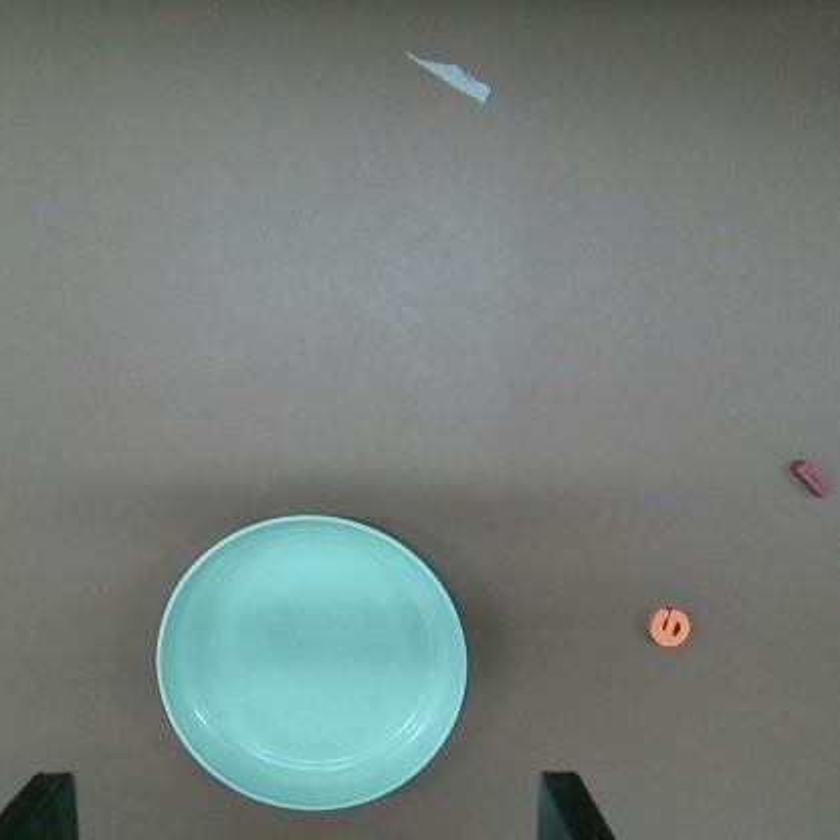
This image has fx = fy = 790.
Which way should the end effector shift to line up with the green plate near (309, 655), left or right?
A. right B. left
B.
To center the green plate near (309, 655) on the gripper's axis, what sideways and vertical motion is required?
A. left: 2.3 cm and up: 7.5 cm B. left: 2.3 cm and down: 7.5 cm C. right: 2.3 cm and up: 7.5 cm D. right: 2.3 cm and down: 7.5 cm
B.
